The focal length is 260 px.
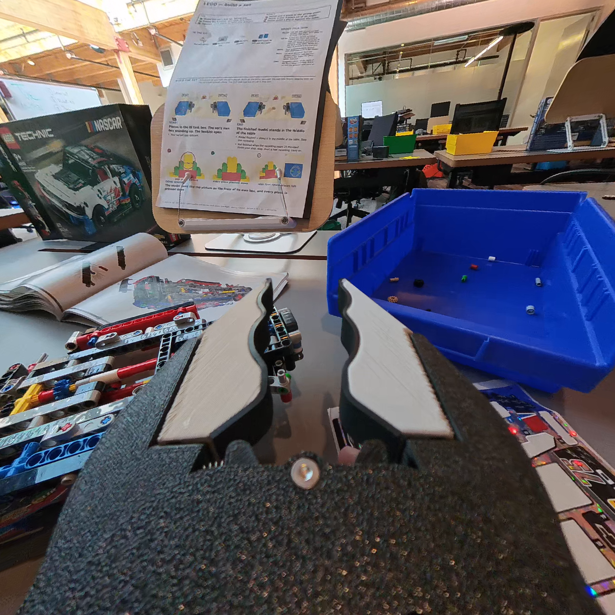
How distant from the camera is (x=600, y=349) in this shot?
0.561 ft

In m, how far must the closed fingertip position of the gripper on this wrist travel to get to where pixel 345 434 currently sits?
0.116

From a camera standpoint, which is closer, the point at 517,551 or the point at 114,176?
the point at 517,551

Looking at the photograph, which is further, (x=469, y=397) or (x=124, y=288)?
(x=124, y=288)

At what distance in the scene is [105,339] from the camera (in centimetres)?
19.3

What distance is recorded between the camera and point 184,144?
0.465 metres

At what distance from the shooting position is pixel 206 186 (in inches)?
18.22

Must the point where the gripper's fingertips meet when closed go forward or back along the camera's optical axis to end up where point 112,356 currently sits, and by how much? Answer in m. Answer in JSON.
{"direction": "forward", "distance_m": 0.038}

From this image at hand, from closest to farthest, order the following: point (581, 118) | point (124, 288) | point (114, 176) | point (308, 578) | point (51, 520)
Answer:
1. point (308, 578)
2. point (51, 520)
3. point (124, 288)
4. point (114, 176)
5. point (581, 118)

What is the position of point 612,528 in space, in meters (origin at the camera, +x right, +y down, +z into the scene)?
(0.158, 0.115, 0.134)

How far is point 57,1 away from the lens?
430.9 cm

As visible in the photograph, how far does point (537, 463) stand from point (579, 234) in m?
0.259

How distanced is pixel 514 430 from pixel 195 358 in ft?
0.704

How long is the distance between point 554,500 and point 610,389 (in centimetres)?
12.4

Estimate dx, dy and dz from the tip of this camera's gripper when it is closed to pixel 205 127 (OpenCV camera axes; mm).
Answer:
(-181, -306, 305)

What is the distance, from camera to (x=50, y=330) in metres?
0.337

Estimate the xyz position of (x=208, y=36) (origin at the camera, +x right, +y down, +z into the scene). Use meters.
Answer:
(-0.186, -0.508, 0.483)

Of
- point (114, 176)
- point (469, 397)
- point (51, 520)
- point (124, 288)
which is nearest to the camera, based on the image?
point (469, 397)

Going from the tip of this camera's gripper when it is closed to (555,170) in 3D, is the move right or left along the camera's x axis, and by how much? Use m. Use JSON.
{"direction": "right", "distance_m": 1.271}

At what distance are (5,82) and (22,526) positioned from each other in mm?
3621

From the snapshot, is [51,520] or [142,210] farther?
[142,210]

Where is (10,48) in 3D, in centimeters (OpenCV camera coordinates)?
(-557.0, -486.7, 484.3)

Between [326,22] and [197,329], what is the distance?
0.578 m

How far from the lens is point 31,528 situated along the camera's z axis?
15.1 cm

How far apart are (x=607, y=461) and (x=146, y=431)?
0.842 feet

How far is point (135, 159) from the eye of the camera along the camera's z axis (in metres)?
0.500

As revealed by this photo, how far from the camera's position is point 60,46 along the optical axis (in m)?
4.974
